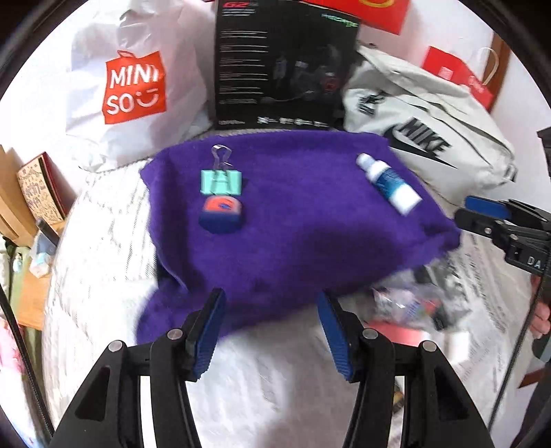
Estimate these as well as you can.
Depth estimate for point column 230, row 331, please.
Roughly 154 millimetres from the viewpoint.
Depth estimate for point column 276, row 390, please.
Roughly 134 millimetres from the viewpoint.
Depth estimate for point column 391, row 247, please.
Roughly 213 millimetres from the viewpoint.
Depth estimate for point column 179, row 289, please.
Roughly 142 millimetres from the viewpoint.
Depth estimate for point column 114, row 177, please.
Roughly 240 millimetres from the viewpoint.
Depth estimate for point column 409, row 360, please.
Roughly 61 millimetres from the viewpoint.
